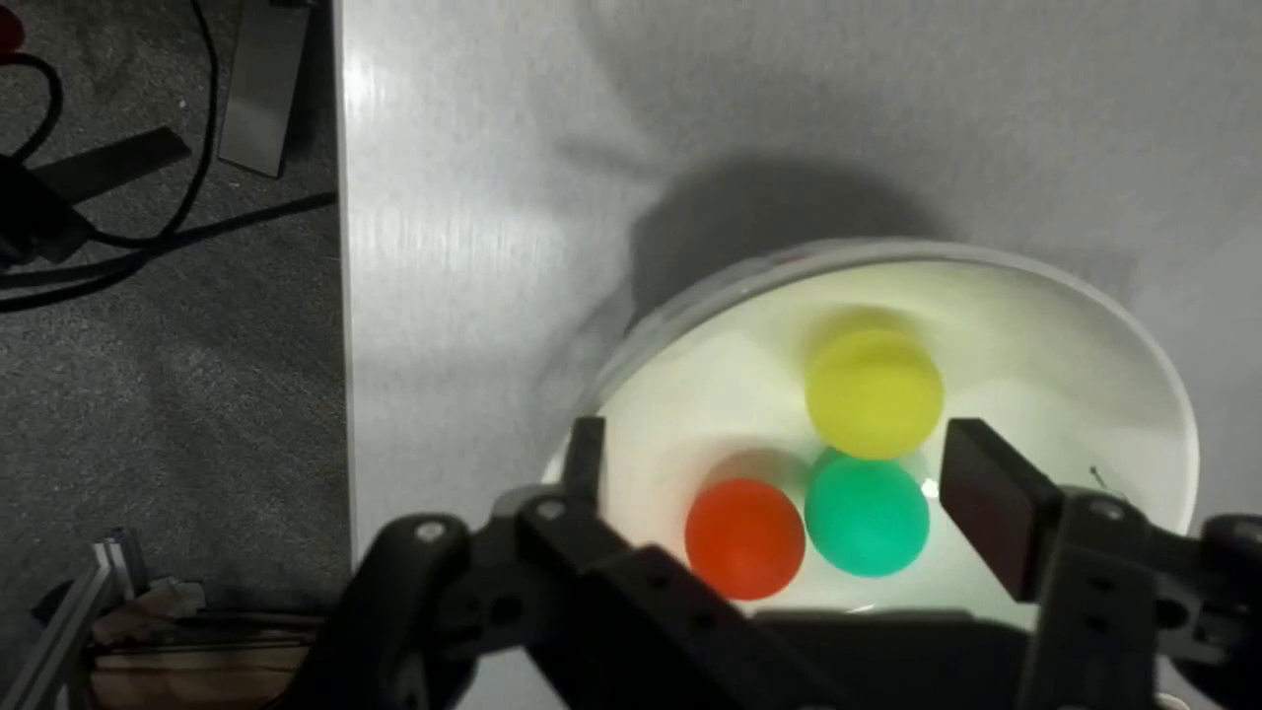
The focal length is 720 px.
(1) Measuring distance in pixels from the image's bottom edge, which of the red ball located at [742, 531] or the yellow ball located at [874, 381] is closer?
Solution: the red ball
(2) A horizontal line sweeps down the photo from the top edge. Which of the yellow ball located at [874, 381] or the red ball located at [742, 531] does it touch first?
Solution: the yellow ball
